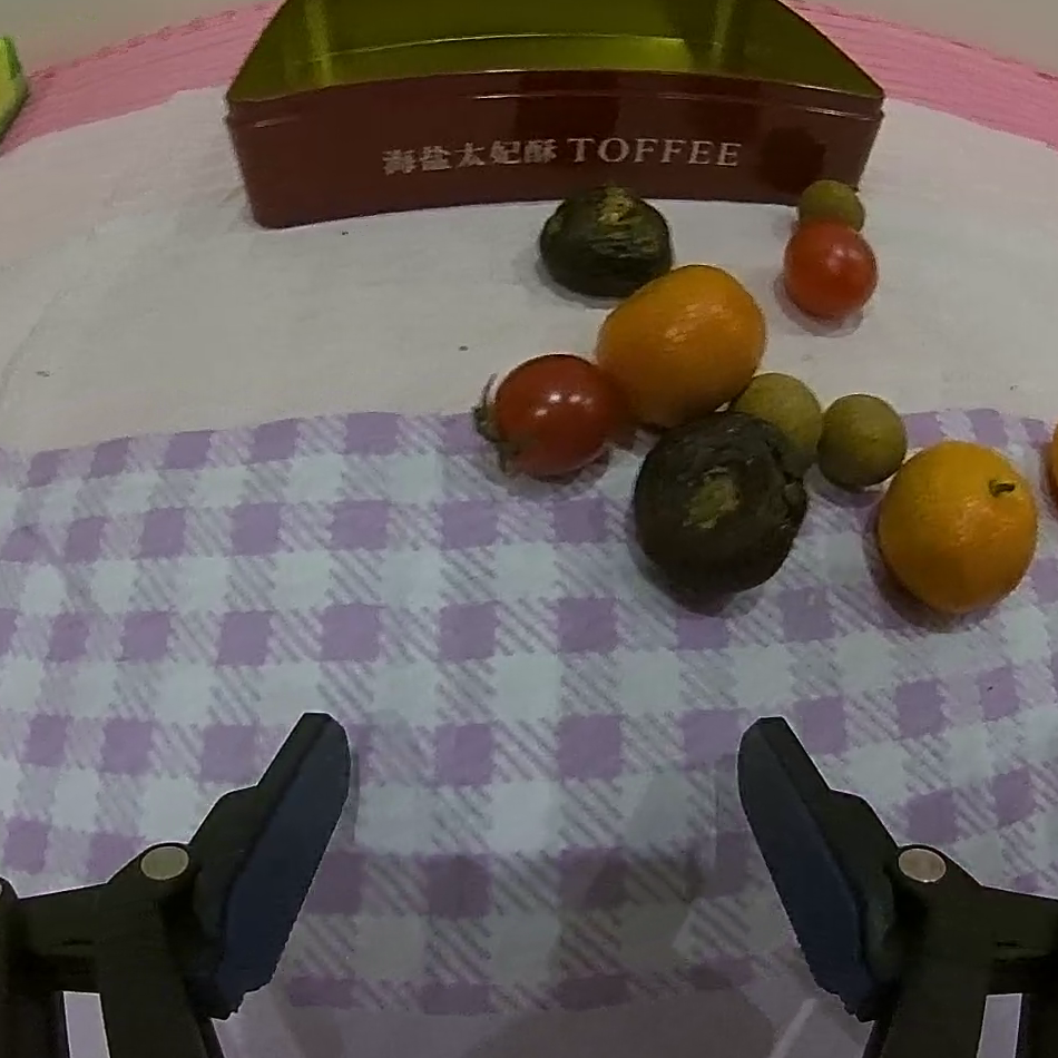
Which side of the tomato at pixel 552,414, right or left, should a spoon go if it must sit between the tomato at pixel 552,414 and the dark wrinkled fruit at pixel 719,500 in the picture? Answer: right
Would a robot that believes the tomato at pixel 552,414 is further right than the dark wrinkled fruit at pixel 719,500 in this view be mistaken? Answer: yes
